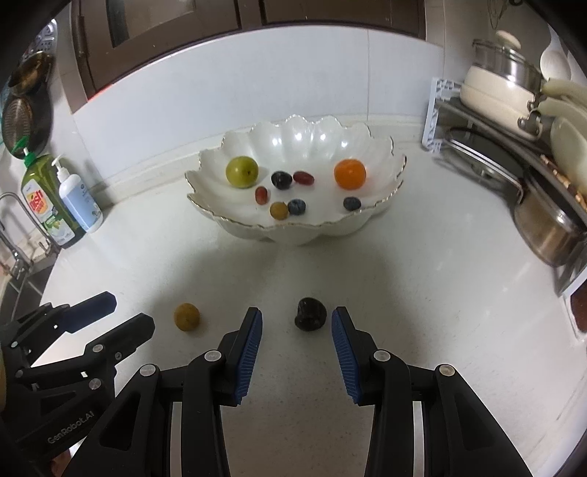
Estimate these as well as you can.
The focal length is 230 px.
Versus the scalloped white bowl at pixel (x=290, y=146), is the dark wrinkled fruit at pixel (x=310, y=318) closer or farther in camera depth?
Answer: Closer
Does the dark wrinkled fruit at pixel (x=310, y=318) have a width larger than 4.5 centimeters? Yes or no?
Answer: No
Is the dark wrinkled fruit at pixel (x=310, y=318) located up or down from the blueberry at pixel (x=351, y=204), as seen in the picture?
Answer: Down
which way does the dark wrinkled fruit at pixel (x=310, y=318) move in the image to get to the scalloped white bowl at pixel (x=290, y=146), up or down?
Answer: Up
